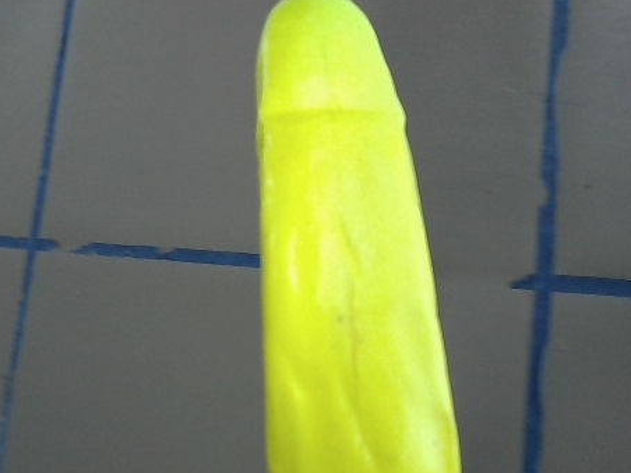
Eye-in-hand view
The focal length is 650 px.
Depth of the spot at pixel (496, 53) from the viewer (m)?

0.410 metres.

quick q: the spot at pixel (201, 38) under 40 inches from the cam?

yes

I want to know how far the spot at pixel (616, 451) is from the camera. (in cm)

Depth: 34.6 centimetres.

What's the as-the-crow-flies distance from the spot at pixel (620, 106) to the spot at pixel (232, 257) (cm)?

Roughly 26.3 centimetres.

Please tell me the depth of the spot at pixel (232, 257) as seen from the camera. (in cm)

That's 45.6 centimetres.

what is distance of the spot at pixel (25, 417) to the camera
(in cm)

I'd say 50.0 centimetres.

